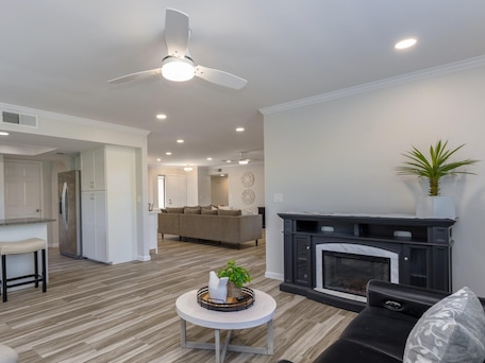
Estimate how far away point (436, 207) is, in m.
2.842
